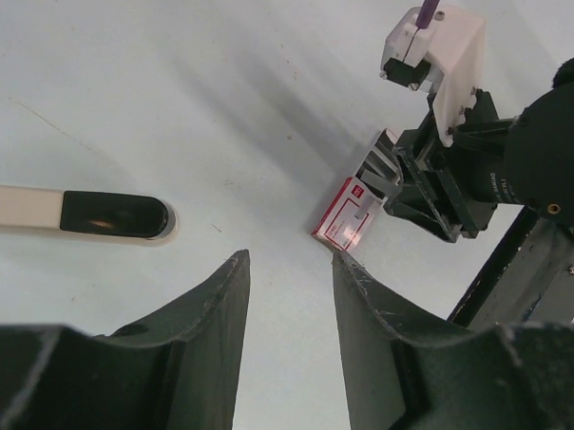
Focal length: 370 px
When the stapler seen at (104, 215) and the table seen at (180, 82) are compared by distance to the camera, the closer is the stapler.
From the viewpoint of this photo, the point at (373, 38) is 367 millimetres away.
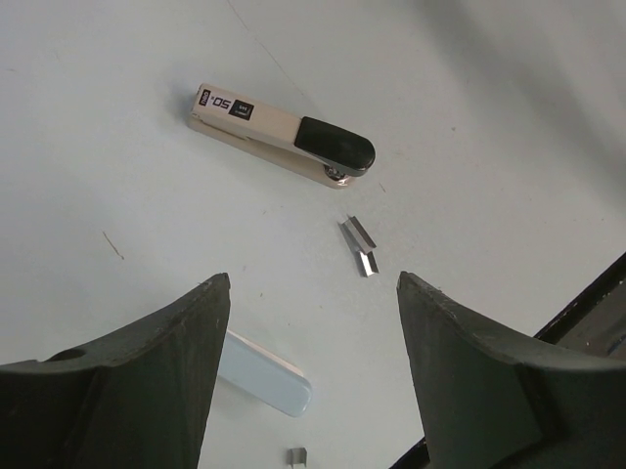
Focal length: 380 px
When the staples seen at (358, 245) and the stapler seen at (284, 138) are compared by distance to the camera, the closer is the stapler.
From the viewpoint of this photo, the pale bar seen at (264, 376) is 290 millimetres away.
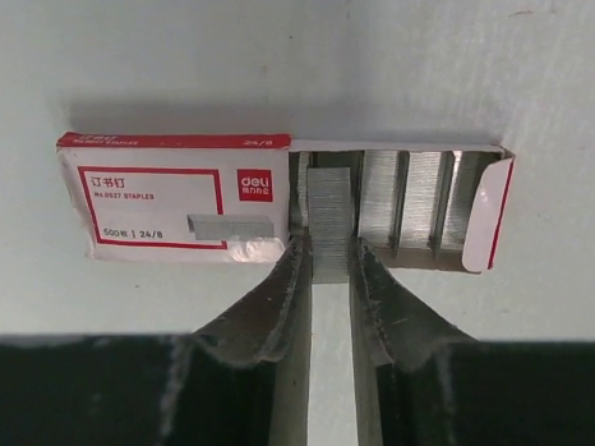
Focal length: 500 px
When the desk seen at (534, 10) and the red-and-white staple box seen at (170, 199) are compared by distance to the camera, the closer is the desk.
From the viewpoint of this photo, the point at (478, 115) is 135 millimetres away.
